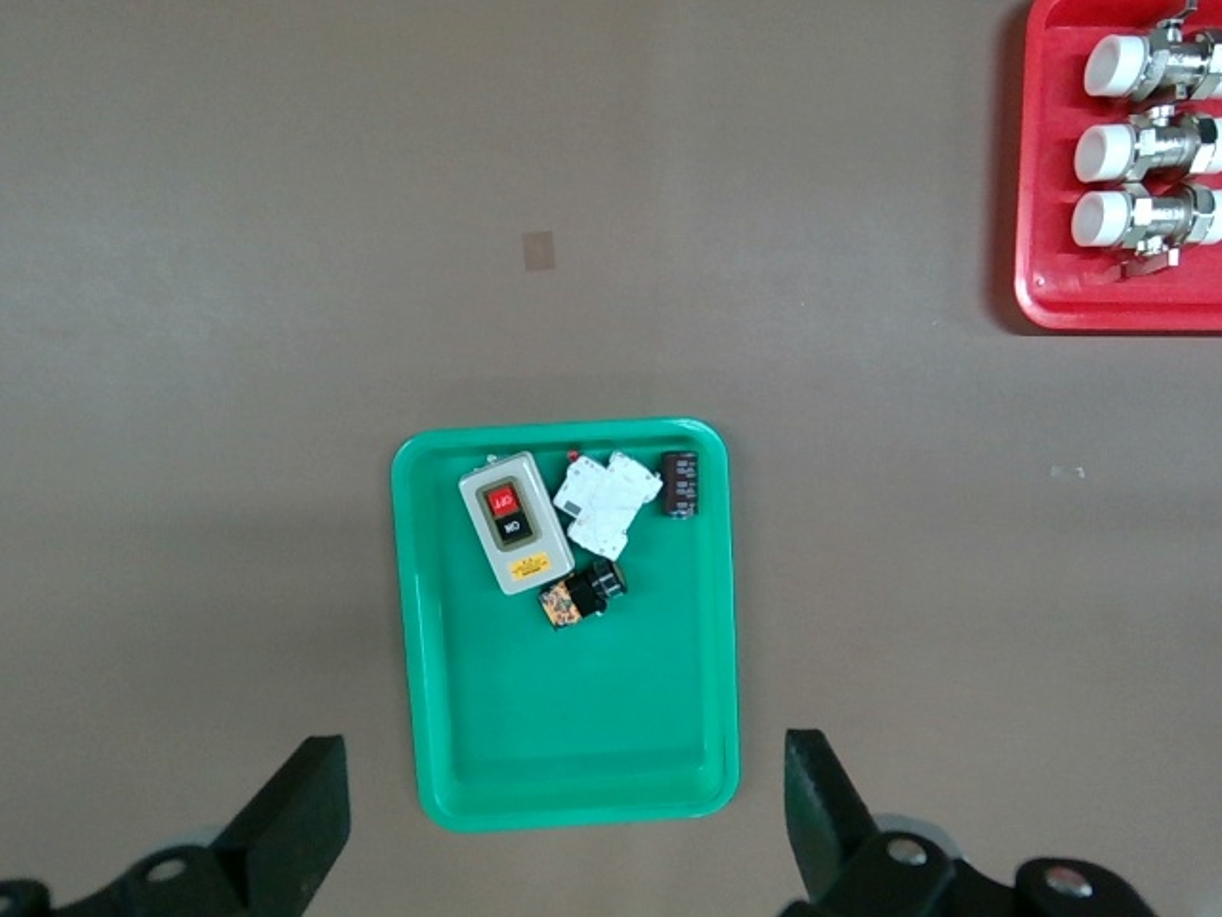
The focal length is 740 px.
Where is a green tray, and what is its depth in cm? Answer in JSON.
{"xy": [571, 744], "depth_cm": 62.9}
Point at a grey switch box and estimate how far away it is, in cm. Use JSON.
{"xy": [510, 522], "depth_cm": 55.7}
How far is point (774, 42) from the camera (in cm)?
57.0
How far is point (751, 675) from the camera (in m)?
0.627
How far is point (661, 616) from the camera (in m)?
0.618
